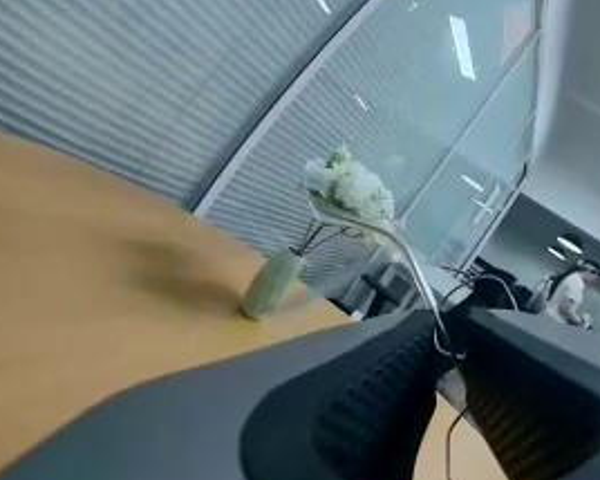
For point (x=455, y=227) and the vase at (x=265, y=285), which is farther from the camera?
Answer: point (x=455, y=227)
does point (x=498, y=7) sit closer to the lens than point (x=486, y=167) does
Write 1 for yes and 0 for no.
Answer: 1
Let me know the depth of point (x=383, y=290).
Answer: 1.743 meters
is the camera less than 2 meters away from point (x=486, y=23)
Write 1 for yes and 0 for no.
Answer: 1
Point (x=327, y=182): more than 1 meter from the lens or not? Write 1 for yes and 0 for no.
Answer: 0
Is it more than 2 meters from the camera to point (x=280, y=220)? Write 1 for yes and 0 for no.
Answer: 0
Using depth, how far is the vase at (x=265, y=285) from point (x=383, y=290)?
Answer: 1.283 meters
